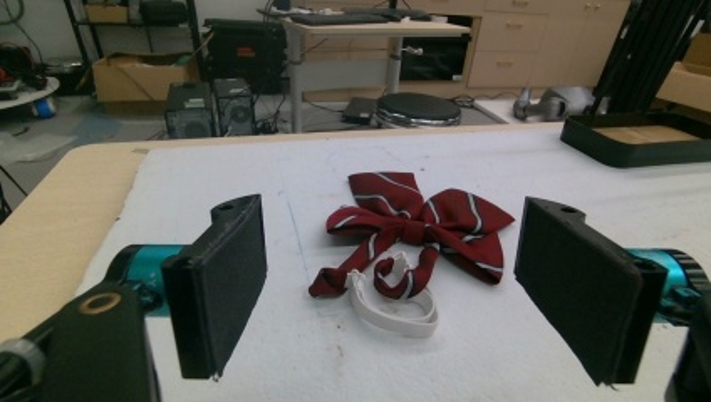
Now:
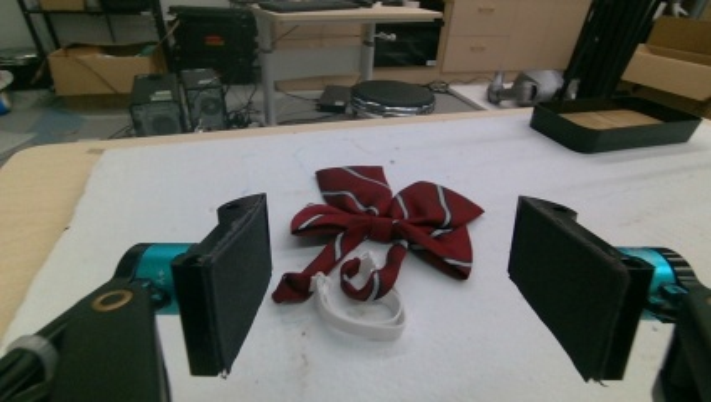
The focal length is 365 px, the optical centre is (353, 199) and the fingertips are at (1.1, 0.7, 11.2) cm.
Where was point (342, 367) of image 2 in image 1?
[377, 360]
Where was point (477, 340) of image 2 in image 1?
[508, 343]
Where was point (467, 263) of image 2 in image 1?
[498, 268]
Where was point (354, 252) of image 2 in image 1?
[387, 252]
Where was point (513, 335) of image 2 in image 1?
[545, 340]
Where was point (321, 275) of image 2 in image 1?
[356, 272]
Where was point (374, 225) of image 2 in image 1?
[407, 228]
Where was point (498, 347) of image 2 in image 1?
[530, 350]
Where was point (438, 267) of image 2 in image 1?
[469, 271]
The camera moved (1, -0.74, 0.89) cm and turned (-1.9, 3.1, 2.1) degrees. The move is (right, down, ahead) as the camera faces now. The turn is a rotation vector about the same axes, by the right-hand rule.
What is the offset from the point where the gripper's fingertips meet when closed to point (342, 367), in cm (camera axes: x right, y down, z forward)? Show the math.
In image 1: (377, 360)
Lens distortion: small
Corrected for the turn = (377, 360) rotated by (1.9, -3.1, -2.1) degrees = (363, 345)
Parallax in y = 345 - 367 = -22 px
Pixels from centre = 345 - 199 = 146 px
Depth = (focal length * move down - pixels from centre * move ahead) / parallax = (365 * (-0.74) - 146 * 0.89) / (-22) = (-270.1 - 129.94) / (-22) = -400.04 / (-22) = 18.2 cm
Right of the camera = (x - centre x) * depth / focal length = (342 - 353) * 18.2 / 365 = -0.5 cm
Down from the camera = (y - centre y) * depth / focal length = (367 - 199) * 18.2 / 365 = 8.4 cm
From the fingertips = (right, down, depth) - fingertips = (-0.5, 8.4, 18.2) - (1.1, 0.7, 11.2) = (-1.6, 7.7, 7.0) cm
Between the fingers? no
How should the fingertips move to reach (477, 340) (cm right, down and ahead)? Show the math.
In image 1: (508, 343)
Lens distortion: small
Corrected for the turn = (508, 343) rotated by (1.9, -3.1, -2.1) degrees = (488, 321)
Parallax in y = 321 - 340 = -19 px
Pixels from centre = 321 - 199 = 122 px
Depth = (focal length * move down - pixels from centre * move ahead) / parallax = (365 * (-0.74) - 122 * 0.89) / (-19) = (-270.1 - 108.58) / (-19) = -378.68 / (-19) = 19.9 cm
Right of the camera = (x - centre x) * depth / focal length = (477 - 353) * 19.9 / 365 = 6.8 cm
Down from the camera = (y - centre y) * depth / focal length = (340 - 199) * 19.9 / 365 = 7.7 cm
From the fingertips = (right, down, depth) - fingertips = (6.8, 7.7, 19.9) - (1.1, 0.7, 11.2) = (5.7, 7.0, 8.7) cm
Between the fingers? no
